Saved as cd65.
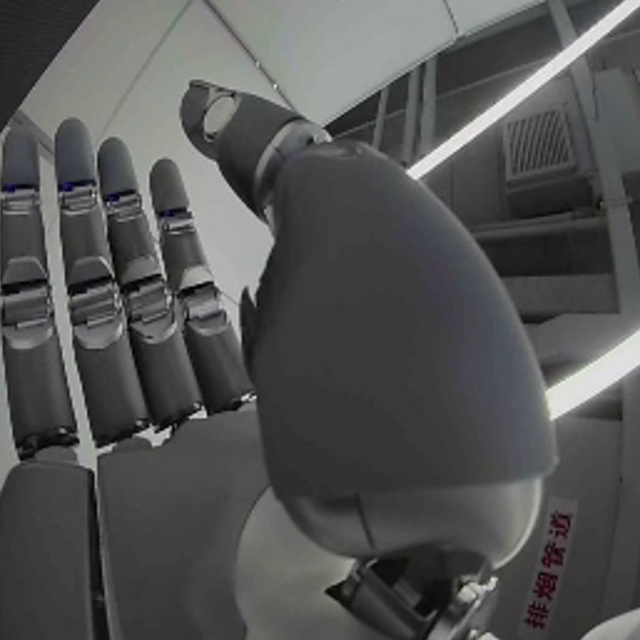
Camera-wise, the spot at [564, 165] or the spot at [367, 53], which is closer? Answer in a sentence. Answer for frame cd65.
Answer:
Comparing the spot at [564, 165] and the spot at [367, 53], the smaller distance from the camera belongs to the spot at [367, 53].
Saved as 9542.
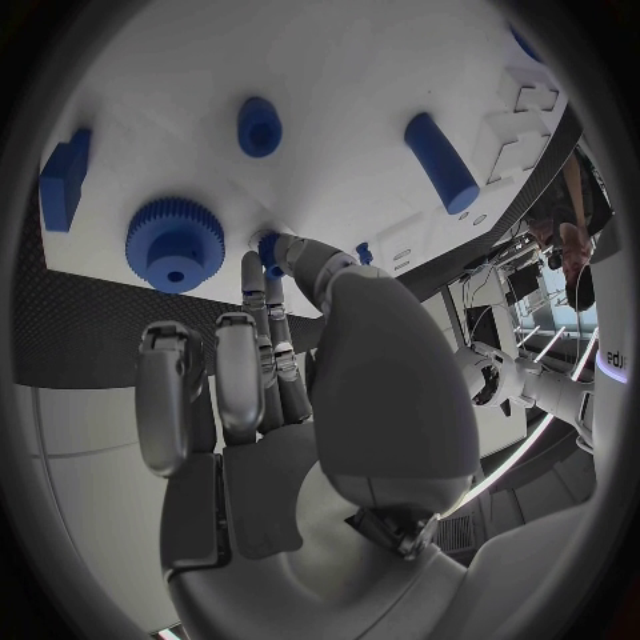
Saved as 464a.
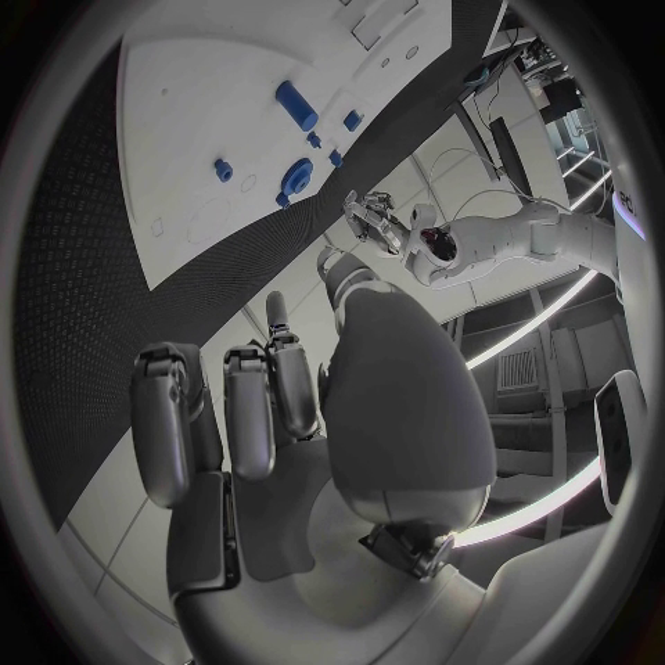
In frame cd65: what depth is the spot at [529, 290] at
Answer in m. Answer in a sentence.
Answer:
The distance between the lens and the spot at [529, 290] is 2.16 m.
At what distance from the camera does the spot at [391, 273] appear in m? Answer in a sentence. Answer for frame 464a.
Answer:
Relative to the camera, the spot at [391, 273] sits at a depth of 1.46 m.
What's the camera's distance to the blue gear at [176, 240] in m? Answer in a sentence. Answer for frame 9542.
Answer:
The z-distance from the camera to the blue gear at [176, 240] is 0.08 m.
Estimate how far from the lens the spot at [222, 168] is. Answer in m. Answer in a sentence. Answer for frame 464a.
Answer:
The camera sees the spot at [222, 168] at a depth of 0.12 m.
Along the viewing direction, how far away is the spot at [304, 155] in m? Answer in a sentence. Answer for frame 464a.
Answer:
From where the picture was taken, the spot at [304, 155] is about 0.24 m away.
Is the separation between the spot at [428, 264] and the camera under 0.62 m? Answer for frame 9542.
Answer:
yes
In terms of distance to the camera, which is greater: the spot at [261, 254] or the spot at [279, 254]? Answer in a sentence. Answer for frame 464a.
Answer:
For the spot at [261, 254] versus the spot at [279, 254], the deeper object is the spot at [279, 254].
